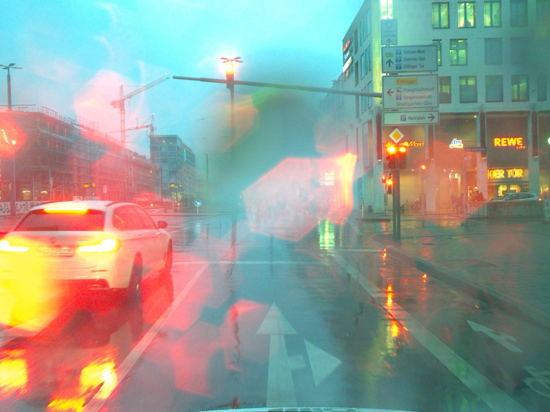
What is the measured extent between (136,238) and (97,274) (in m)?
1.16

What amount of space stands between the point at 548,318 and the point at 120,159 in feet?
19.8

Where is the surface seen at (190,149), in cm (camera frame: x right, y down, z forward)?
(-748, -479, 4904)

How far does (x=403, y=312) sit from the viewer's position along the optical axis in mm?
7691

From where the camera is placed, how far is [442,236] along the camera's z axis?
796 inches

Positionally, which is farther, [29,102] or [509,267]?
[29,102]

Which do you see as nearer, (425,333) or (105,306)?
(425,333)

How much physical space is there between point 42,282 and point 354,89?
15134mm

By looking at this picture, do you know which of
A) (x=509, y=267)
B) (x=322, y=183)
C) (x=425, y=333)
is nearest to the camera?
(x=425, y=333)

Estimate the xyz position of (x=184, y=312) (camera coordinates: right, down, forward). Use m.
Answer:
(-1.27, 1.43, 7.83)

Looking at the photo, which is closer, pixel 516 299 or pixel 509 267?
pixel 516 299

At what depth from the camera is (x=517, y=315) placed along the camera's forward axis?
7.39 meters

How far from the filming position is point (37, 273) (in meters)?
7.66

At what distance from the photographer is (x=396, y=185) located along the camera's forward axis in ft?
199

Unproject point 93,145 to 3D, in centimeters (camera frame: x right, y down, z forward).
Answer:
(-254, -81, 781)

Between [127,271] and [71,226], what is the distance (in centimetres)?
97

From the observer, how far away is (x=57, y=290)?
25.1 feet

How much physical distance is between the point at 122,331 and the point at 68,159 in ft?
7.87

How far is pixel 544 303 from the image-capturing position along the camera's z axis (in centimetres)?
766

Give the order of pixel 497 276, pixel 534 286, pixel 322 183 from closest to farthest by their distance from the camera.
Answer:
pixel 534 286
pixel 497 276
pixel 322 183

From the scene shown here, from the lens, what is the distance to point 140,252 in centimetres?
790

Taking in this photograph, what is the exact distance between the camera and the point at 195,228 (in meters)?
49.3

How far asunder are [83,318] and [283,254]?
195ft
